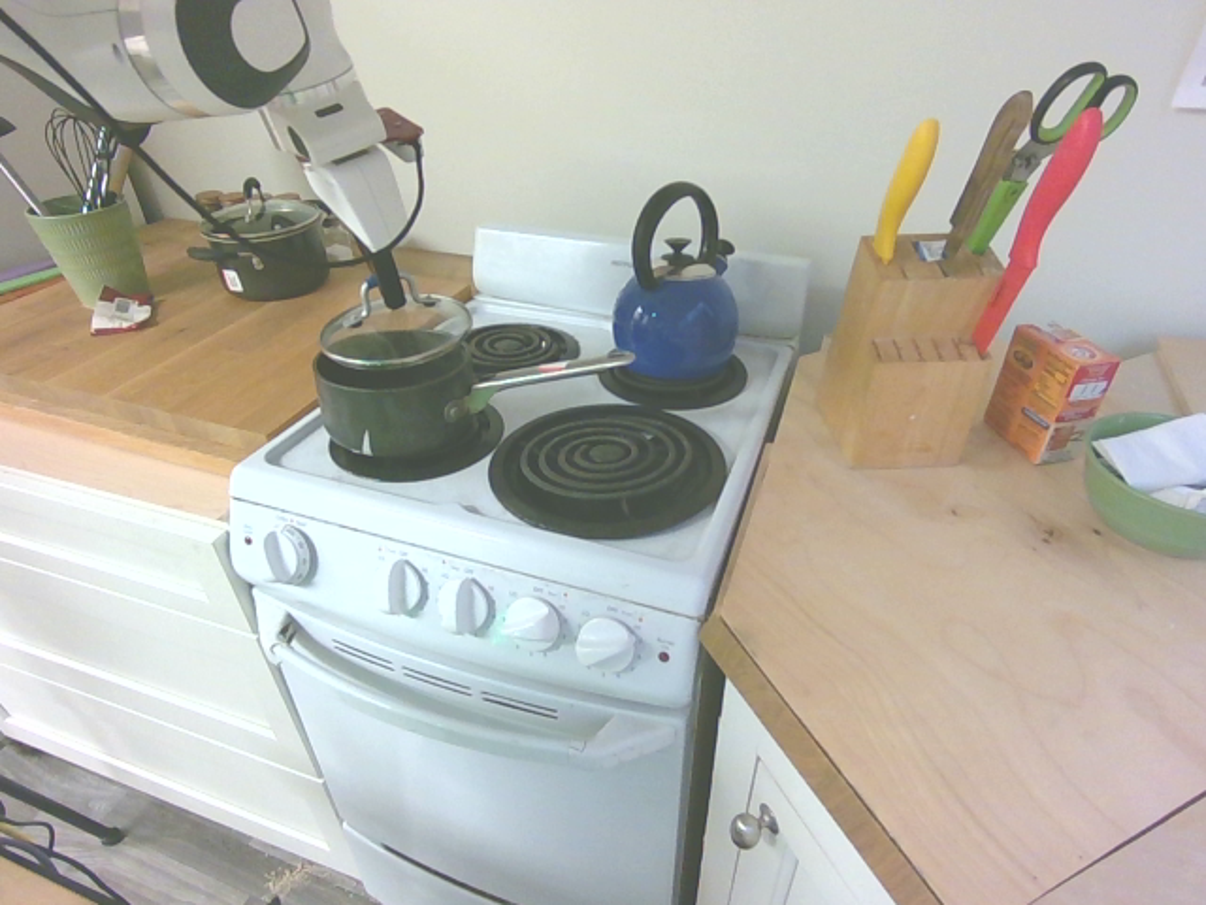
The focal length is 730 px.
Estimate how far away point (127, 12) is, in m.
0.463
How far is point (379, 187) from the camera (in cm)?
58.3
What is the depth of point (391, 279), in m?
0.715
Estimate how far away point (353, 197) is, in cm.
57.7
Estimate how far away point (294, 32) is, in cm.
51.5
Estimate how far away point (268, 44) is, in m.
0.496
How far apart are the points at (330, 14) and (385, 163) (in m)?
0.119
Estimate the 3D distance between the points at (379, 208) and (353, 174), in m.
0.031
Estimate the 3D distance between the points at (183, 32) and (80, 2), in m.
0.086
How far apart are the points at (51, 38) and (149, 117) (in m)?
0.066
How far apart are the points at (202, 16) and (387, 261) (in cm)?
26.2
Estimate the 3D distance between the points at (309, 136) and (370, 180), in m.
0.051
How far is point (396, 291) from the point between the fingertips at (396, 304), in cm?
2.1
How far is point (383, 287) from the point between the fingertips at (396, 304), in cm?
3.2
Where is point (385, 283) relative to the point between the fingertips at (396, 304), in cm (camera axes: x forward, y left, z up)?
-3.1, 0.2, 1.4
